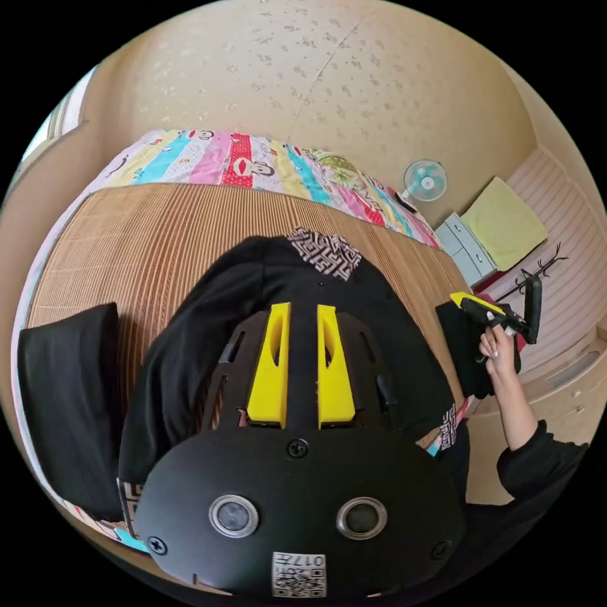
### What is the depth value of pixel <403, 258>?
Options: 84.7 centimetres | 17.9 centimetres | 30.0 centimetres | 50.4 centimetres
84.7 centimetres

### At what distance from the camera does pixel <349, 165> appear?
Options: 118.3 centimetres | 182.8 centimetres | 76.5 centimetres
118.3 centimetres

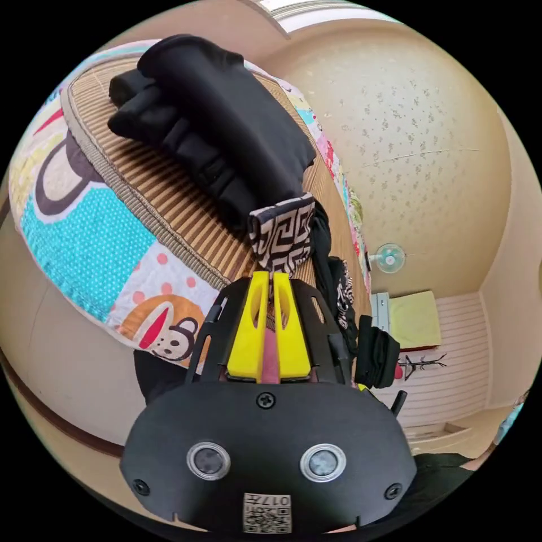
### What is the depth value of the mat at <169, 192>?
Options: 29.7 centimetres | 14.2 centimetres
14.2 centimetres

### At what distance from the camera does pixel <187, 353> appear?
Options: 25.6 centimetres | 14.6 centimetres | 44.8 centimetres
14.6 centimetres

